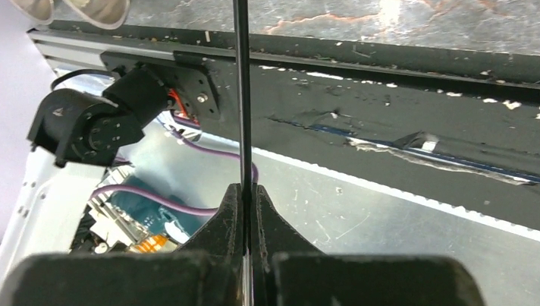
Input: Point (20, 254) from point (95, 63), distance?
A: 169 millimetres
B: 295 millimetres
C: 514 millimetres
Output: B
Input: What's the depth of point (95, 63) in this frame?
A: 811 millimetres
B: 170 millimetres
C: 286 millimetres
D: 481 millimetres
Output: D
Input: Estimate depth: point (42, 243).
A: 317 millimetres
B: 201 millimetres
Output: A
